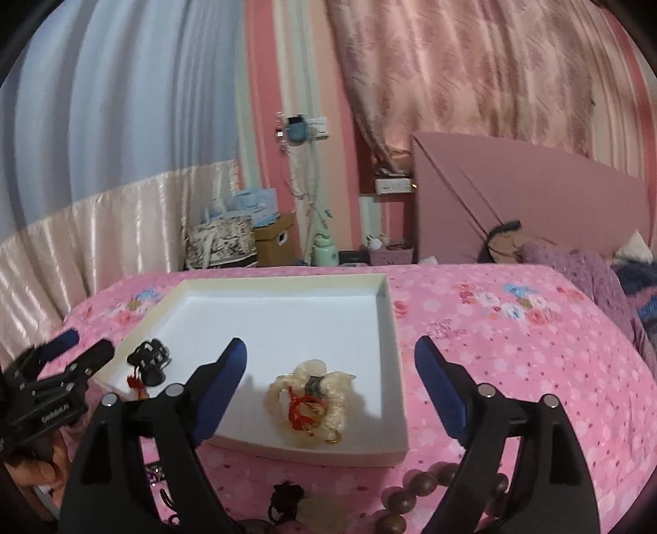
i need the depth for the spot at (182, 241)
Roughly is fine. 69 cm
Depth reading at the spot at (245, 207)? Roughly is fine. 103 cm
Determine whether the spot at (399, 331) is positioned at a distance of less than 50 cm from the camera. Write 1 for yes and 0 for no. 1
